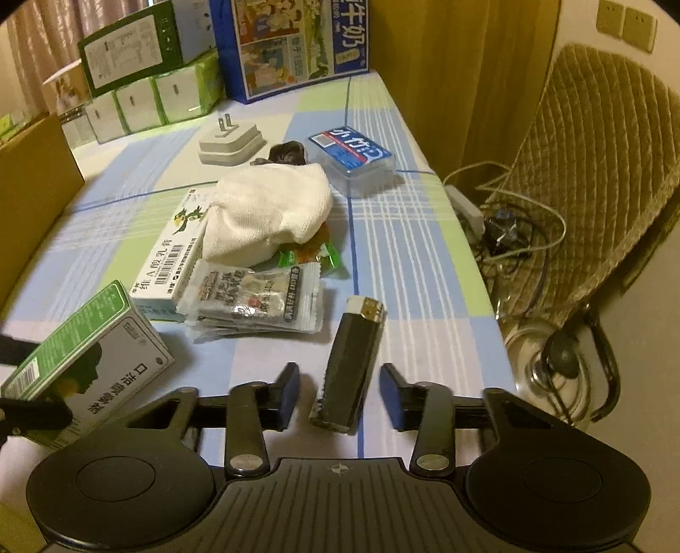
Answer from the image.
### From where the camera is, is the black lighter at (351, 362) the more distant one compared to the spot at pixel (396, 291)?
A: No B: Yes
A

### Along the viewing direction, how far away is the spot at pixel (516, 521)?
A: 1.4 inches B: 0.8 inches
A

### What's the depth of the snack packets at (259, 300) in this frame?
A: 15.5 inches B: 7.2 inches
B

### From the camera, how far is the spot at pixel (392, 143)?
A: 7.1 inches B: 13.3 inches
B

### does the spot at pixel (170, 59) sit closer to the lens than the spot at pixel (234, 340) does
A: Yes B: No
B

